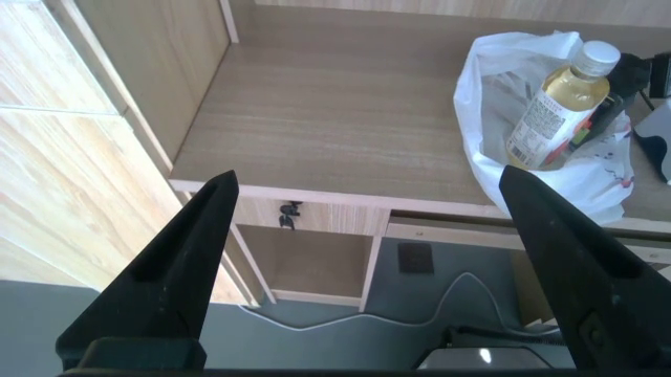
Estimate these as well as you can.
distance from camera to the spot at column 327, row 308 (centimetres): 106.9
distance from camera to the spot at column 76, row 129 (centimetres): 41.3
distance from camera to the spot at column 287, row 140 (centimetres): 50.9
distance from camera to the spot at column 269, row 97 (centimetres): 56.2
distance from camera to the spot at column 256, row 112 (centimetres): 54.2
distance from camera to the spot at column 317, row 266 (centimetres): 101.5
